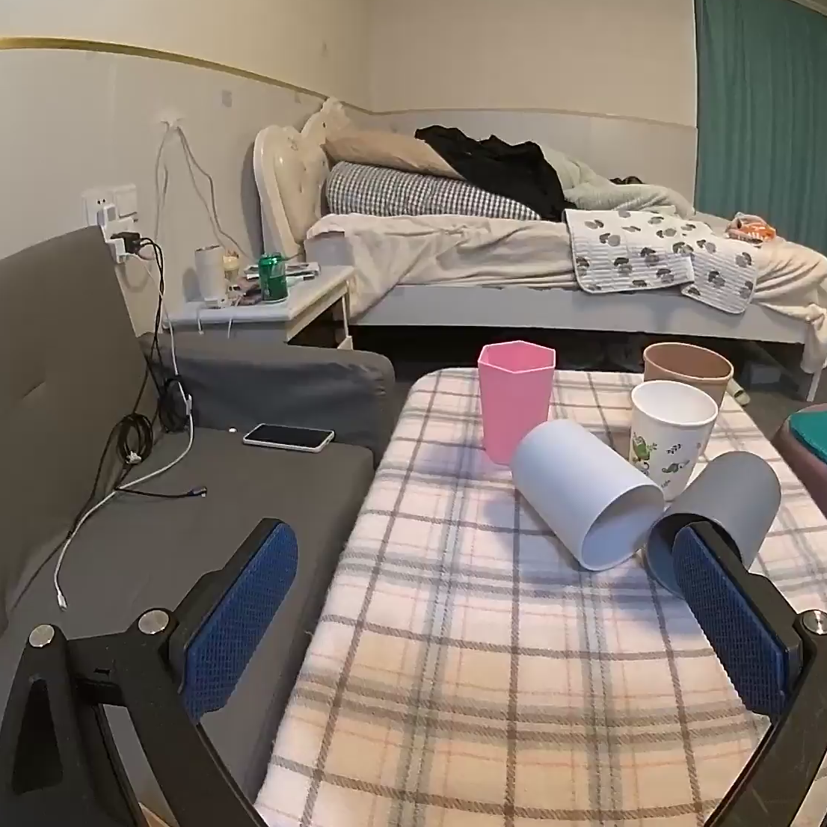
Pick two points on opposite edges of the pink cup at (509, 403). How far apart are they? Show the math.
Actual size ≈ 5.7 cm
Endpoints: (481, 403), (549, 403)
Size in the image = 549 - 481 = 68 px
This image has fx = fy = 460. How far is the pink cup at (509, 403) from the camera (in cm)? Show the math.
Distance from the camera = focal length × actual size / size in the image = 460 × 5.7 / 68 = 38.6 cm
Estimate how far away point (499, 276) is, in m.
1.443
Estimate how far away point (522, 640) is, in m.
0.243
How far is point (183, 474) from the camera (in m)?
0.668
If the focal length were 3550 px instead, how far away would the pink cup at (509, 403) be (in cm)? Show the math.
Distance from the camera = focal length × actual size / size in the image = 3550 × 5.7 / 68 = 297.6 cm
